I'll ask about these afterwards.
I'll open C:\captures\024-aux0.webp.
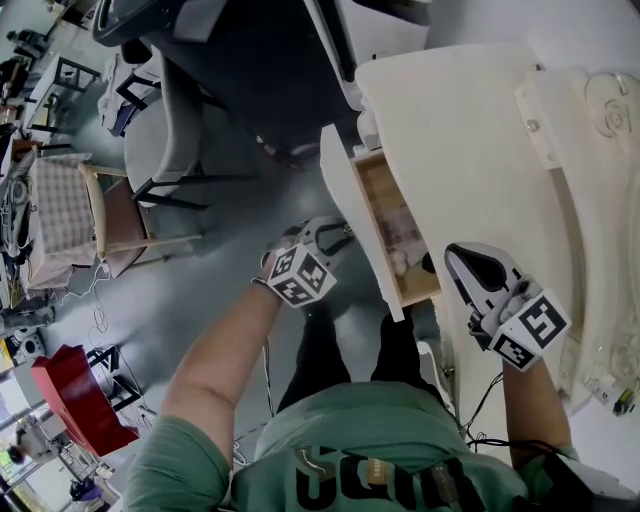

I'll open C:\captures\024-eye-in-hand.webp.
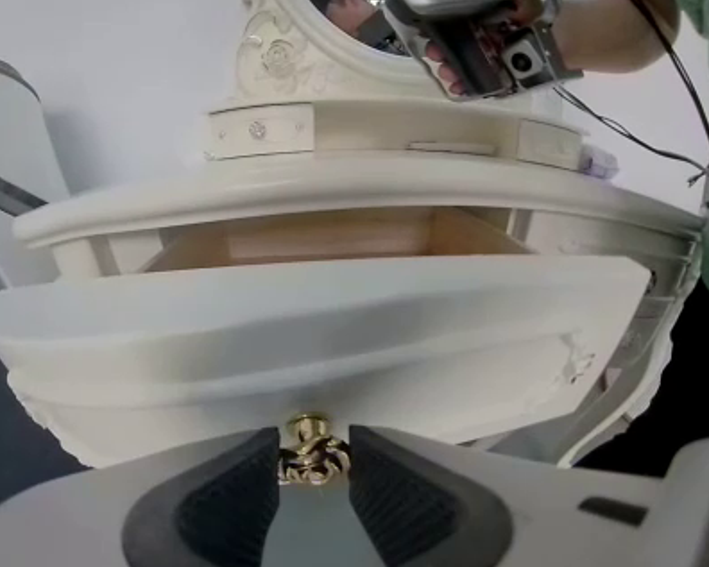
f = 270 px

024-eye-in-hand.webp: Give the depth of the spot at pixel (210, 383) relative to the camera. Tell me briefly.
About 9.4 cm.
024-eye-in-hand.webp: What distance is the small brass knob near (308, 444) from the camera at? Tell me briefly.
Roughly 10.0 cm.
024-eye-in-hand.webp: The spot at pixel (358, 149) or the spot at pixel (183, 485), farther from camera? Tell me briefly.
The more distant is the spot at pixel (358, 149).
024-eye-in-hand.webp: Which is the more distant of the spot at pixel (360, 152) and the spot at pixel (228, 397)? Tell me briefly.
I think the spot at pixel (360, 152).
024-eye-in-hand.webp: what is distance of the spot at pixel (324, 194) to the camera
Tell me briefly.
Roughly 17.0 cm.
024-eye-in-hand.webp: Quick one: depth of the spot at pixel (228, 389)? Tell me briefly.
It's about 9.7 cm away.
